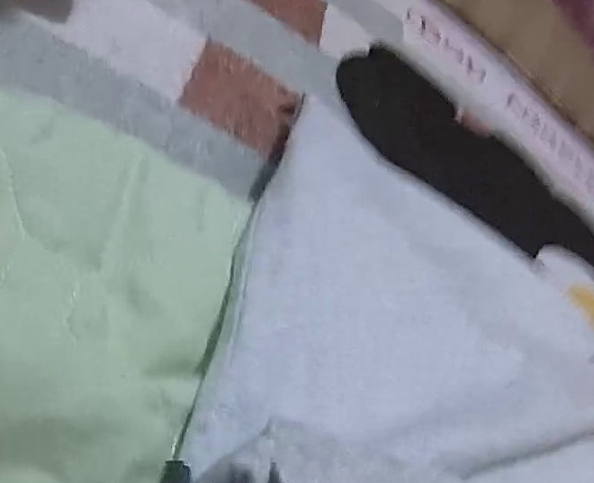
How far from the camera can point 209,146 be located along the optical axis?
32.4 cm

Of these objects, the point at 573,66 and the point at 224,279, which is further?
the point at 573,66

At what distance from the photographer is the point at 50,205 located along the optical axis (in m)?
0.20

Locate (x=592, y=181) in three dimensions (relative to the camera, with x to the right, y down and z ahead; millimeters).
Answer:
(316, -70, 670)

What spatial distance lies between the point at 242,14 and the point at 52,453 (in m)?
0.31

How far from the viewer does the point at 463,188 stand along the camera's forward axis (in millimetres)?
462

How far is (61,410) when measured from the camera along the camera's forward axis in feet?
0.57

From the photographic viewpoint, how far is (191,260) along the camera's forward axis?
233mm

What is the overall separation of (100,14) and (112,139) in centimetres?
13.1

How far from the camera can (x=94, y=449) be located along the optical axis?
17.4 cm

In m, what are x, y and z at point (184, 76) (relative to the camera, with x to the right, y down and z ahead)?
(-0.056, -0.087, 0.341)

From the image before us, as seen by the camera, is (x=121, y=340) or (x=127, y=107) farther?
(x=127, y=107)

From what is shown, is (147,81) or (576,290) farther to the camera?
(576,290)

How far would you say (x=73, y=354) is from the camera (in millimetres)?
185

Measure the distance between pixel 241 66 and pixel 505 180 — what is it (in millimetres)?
245

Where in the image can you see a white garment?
[403,342]

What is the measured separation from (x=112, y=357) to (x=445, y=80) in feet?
1.41

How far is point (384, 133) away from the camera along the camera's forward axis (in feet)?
1.42
